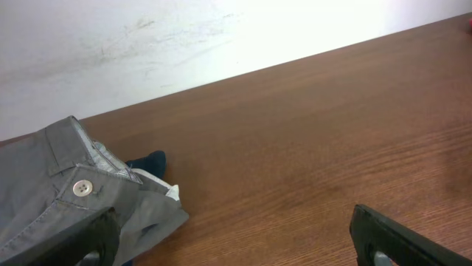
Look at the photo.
Which way should I jog the tool to line it up with the grey garment seen at (56,158), left or right?
Left.

I need the approach-axis distance from the fingertips to the grey garment seen at (56,158).
17.7cm.

